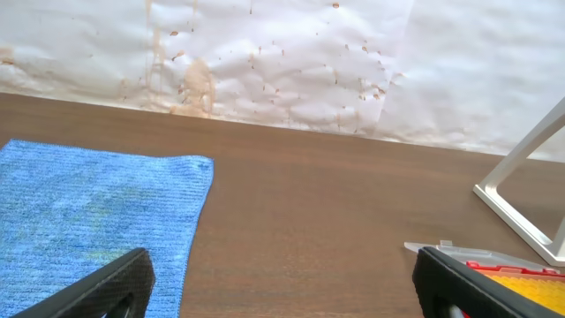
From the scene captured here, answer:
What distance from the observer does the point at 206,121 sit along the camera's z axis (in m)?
0.584

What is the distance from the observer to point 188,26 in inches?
20.52

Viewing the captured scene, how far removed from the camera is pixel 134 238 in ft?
0.978

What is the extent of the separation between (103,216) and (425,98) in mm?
613

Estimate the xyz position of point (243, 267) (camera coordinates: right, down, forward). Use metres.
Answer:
(-0.034, 0.110, 0.293)

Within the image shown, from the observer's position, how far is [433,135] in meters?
0.644

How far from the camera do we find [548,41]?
55.6 cm

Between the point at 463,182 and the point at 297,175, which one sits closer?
the point at 297,175

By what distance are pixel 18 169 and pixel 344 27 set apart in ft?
1.816

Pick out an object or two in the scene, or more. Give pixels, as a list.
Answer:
- tip box (521, 283)

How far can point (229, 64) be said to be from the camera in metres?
0.556

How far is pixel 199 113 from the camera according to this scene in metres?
0.600

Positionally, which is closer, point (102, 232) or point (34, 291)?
point (34, 291)

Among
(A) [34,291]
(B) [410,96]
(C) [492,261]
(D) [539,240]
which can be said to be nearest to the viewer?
(A) [34,291]

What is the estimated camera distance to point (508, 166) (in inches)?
17.83

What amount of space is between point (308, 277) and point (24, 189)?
34.5cm

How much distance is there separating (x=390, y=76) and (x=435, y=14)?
130 mm

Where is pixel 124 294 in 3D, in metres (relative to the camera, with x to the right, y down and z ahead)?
(-0.045, 0.040, 0.085)
